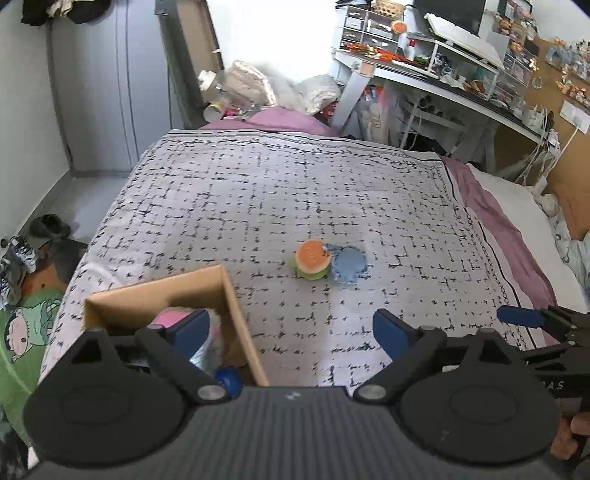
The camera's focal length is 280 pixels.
Prompt: What's the range from the camera to the point at 256,85? (in centimeters) Return JSON.
Response: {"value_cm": 76.1}

Prompt: please estimate depth for the point at 184,34
(in centimeters) Return JSON.
Response: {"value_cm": 58.0}

Prompt: Please compute the straight-line distance between the point at 256,85 and the point at 349,51. (in centimeters) Return JSON.
Response: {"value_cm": 33.4}

Prompt: What's nearer the camera in this picture, the point at 438,180 or the point at 66,238? Return JSON.
Response: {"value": "point at 438,180"}

Prompt: depth of the point at 239,54
(in centimeters) Return JSON.
Response: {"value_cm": 92.3}

Prompt: Which is the more faraway one, the point at 438,108 or the point at 349,51? Return JSON.
Response: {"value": "point at 438,108"}

